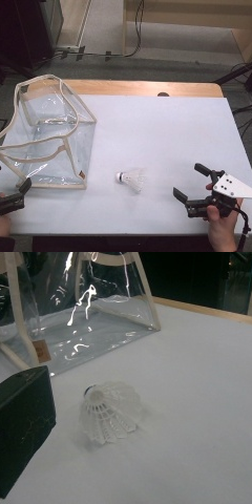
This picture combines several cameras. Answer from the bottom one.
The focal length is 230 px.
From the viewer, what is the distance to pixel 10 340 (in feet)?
1.531

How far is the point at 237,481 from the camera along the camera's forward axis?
0.180 meters

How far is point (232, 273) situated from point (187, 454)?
1685 mm

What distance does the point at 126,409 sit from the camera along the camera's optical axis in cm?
26.9

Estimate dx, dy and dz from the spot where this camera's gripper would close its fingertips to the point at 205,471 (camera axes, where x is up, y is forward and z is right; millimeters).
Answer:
(-75, 81, 49)

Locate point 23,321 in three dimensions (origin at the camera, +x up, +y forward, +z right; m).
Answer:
(0.074, 0.315, -0.134)

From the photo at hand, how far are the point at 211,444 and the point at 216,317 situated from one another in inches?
13.69

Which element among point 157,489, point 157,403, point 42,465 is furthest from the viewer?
point 157,403

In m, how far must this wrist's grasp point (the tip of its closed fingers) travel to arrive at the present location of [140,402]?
0.169

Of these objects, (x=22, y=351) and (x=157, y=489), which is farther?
(x=22, y=351)

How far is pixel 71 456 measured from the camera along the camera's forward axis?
22.7 cm

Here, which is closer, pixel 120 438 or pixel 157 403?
pixel 120 438

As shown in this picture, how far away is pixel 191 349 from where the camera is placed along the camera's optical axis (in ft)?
1.226

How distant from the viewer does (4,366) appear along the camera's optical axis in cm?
39.9

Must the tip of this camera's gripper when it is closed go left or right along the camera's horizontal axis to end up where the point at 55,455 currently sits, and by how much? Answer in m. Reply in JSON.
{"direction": "left", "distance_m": 0.089}

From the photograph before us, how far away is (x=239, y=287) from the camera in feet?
5.547

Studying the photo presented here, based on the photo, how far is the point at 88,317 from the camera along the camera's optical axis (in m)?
0.547

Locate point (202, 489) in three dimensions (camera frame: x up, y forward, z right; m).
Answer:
(-0.091, 0.179, 0.062)

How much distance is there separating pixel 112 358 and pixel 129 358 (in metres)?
0.028

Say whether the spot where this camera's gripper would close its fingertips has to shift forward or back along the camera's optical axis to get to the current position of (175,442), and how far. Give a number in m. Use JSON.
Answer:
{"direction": "forward", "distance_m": 0.111}

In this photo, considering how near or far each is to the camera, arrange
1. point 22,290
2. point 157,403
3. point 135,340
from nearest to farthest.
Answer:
point 157,403 < point 22,290 < point 135,340

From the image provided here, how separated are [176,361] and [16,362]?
257 millimetres

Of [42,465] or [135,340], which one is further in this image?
[135,340]

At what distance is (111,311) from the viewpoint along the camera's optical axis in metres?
0.521

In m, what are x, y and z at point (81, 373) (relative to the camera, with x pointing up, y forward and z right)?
(0.007, 0.351, -0.066)

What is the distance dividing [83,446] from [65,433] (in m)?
0.031

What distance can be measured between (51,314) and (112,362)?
23.5cm
